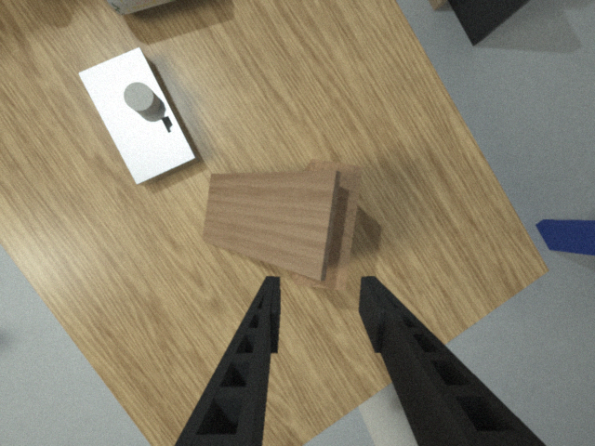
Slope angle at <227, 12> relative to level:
0 degrees
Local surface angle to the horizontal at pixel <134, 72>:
0 degrees
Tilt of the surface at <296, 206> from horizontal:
49 degrees
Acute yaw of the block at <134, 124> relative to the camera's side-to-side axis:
64 degrees
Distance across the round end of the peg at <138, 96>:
3 cm
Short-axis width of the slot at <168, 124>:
1 cm
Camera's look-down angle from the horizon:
84 degrees
